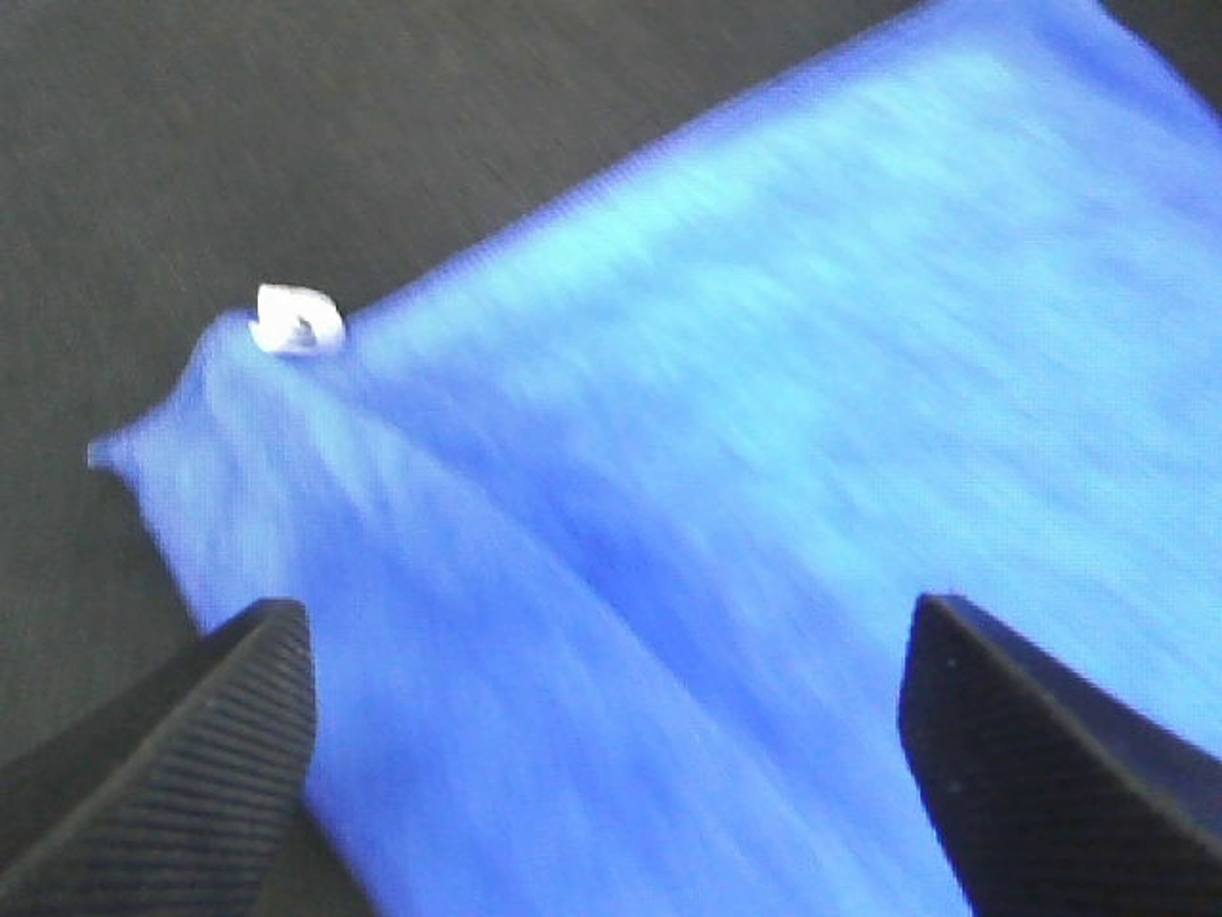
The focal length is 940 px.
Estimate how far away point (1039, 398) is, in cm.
25.8
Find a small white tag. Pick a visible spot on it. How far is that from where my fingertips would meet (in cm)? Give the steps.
Where the fingertips would meet: at (606, 664), depth ~ 12.1 cm
Small white tag: at (296, 318), depth ~ 24.2 cm
Ahead = object depth - fingertip depth = 24.2 - 12.1 = 12.1 cm
Right of the fingertips ~ -8.0 cm
Down from the fingertips ~ -5.7 cm
Straight-line distance = sqrt(ahead**2 + right**2 + down**2) = sqrt(12.1**2 + (-8.0)**2 + (-5.7)**2) = 15.6 cm
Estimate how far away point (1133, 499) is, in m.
0.249
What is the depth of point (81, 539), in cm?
23.9
